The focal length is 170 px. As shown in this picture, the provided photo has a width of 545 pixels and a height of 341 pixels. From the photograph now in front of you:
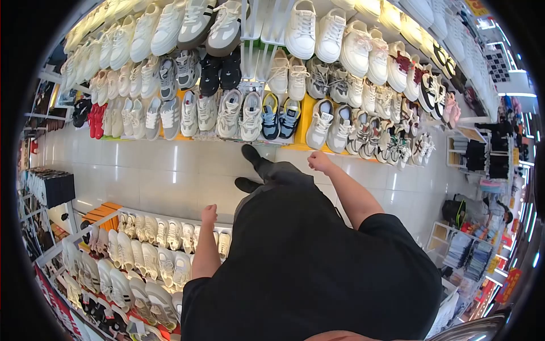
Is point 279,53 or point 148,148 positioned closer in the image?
point 279,53

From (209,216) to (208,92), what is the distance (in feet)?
1.855

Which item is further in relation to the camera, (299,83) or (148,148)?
(148,148)

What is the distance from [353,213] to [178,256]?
90.0cm

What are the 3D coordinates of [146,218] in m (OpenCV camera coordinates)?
(-1.182, 0.314, 1.141)

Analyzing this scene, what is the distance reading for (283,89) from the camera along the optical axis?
0.739 m

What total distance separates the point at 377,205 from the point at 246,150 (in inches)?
43.39

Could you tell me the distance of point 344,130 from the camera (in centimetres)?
78.5

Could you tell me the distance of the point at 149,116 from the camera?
68.7cm

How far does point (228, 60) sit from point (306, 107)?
45.2cm

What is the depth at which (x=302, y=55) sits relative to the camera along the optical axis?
1.351ft

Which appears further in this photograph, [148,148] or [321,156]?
[148,148]

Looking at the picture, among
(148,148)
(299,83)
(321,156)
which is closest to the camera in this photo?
(321,156)

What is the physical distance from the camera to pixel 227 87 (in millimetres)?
684

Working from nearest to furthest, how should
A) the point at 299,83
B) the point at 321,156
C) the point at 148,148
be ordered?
the point at 321,156
the point at 299,83
the point at 148,148

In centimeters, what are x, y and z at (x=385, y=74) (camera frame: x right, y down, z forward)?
(36.9, -39.1, 46.0)

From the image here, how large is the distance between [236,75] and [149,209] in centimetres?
170.6

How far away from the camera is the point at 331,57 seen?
0.434 m

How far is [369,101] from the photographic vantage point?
808 millimetres

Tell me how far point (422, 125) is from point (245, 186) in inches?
68.14

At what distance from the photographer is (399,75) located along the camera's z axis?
458 mm

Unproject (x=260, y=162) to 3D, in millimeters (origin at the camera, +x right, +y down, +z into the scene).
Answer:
(-162, -142, 1226)

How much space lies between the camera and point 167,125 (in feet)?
2.391
